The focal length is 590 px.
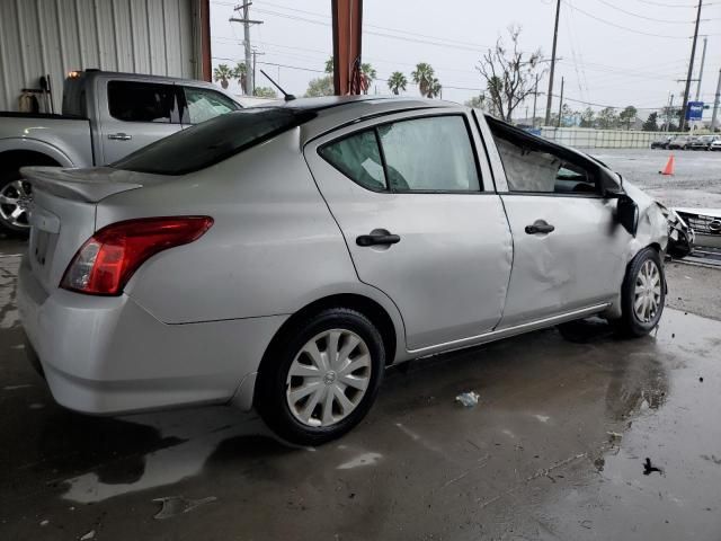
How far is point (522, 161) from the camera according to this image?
3.36 metres

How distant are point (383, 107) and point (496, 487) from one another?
1.79 metres

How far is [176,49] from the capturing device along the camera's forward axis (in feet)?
41.5

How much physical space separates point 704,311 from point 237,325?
4.24 metres

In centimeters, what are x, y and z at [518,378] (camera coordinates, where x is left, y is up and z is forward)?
(-94, -64, 350)

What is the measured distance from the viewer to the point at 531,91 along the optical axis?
20.0 meters

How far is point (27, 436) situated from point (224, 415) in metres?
0.88

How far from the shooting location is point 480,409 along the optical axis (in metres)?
3.09

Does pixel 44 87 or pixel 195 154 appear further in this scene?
pixel 44 87

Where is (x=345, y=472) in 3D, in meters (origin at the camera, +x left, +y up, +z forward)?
(0.06, -0.85, 2.49)

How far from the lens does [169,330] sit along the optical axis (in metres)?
2.15

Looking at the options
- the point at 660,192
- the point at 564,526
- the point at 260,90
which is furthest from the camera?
the point at 260,90

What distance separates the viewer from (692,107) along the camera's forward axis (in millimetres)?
67062

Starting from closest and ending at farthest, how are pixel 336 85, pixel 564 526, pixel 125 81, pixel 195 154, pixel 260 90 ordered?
pixel 564 526, pixel 195 154, pixel 125 81, pixel 336 85, pixel 260 90

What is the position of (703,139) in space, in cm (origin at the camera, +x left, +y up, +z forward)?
(-2722, 1042, 4669)

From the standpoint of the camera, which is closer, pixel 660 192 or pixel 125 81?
pixel 125 81

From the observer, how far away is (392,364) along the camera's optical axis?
9.58ft

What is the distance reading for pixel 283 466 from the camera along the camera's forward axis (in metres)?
2.52

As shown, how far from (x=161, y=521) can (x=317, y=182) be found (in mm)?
1441

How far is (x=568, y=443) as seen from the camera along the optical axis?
2758 mm

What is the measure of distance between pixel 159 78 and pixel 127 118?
2.05ft

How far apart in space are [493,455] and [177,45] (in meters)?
12.4

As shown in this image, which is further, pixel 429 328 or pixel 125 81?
pixel 125 81
